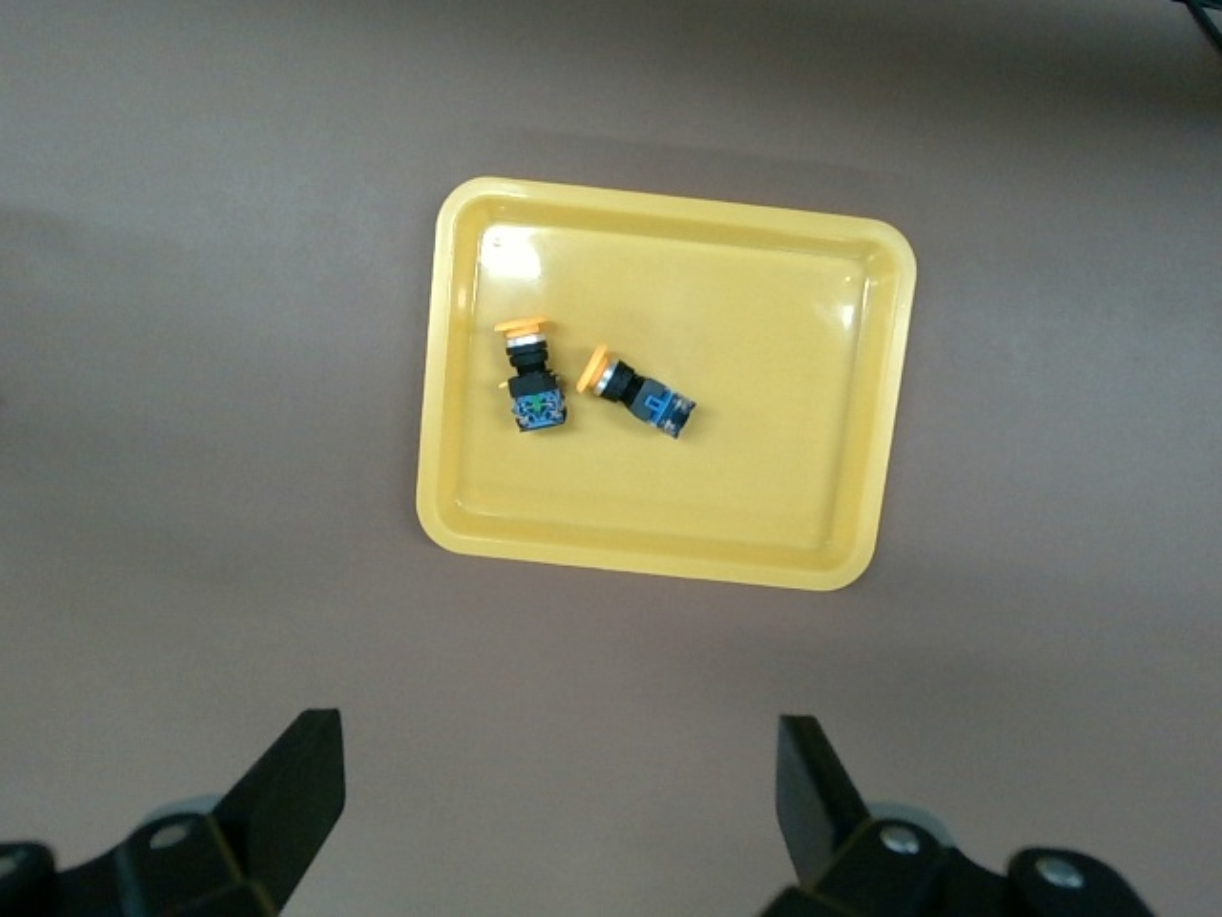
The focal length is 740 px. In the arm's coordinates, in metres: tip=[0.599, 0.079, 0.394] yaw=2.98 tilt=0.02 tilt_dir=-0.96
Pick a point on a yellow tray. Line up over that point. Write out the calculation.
Yellow tray: pixel (760, 310)
Going straight down, the gripper lands at: (605, 488)
Gap right in the image: about 0.116 m
Gap up in the image: about 0.132 m
Image right, in the arm's axes = (cos(yaw), sin(yaw)) = (cos(2.98), sin(2.98)) = (-0.987, 0.161)
Image up, in the arm's axes = (-sin(yaw), cos(yaw)) = (-0.161, -0.987)
Move = gap right * image right + gap up * image up = 0.116 * (-0.987, 0.161) + 0.132 * (-0.161, -0.987) = (-0.136, -0.112) m
Target = tip + move = (0.599, 0.079) + (-0.136, -0.112) = (0.463, -0.033) m
Length of the move = sqrt((-0.136)^2 + (-0.112)^2) = 0.176 m
Lined up before the move (within 0.02 m)? 0.176 >= 0.02, so no
